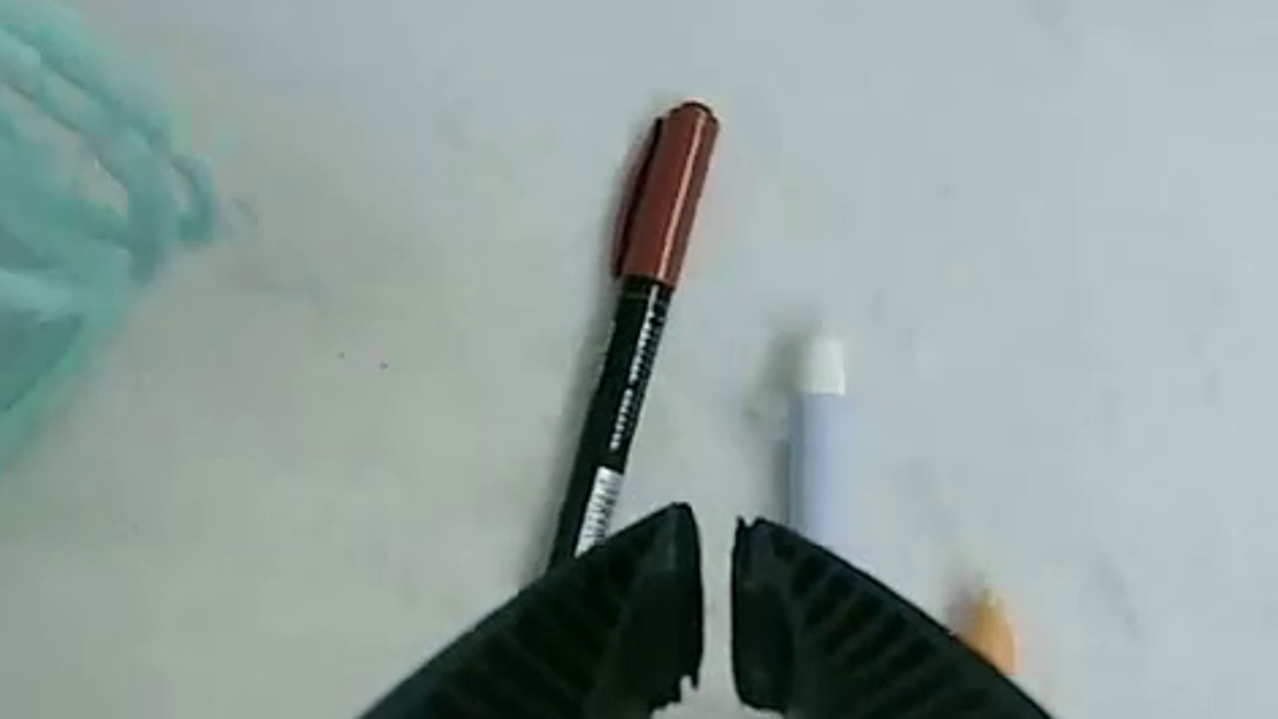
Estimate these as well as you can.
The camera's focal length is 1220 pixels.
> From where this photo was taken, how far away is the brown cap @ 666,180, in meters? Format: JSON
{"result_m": 0.26}
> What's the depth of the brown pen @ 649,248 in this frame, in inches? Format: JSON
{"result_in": 10}
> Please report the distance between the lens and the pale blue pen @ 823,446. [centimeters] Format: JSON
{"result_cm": 26}
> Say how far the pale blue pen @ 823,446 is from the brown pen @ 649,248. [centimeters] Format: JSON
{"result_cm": 6}
